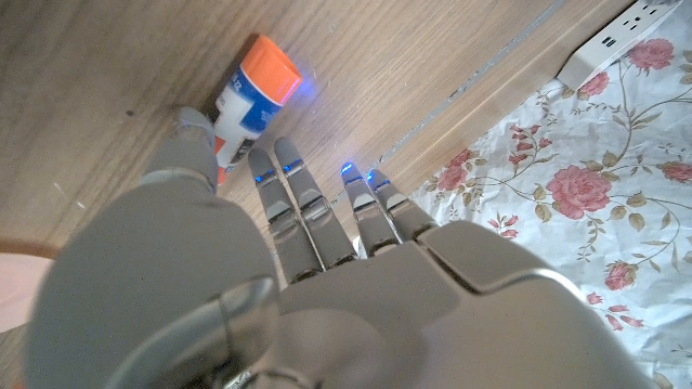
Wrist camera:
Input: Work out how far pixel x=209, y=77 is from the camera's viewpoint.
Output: It's 12.3 centimetres away.
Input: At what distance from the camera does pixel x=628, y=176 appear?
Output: Roughly 39.1 centimetres.
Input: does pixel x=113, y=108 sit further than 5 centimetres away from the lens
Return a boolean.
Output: True
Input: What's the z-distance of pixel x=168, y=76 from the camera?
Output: 11.2 centimetres or so.
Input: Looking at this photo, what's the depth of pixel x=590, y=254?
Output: It's roughly 39.2 centimetres from the lens.
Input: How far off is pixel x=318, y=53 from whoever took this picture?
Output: 15.0 centimetres or so.
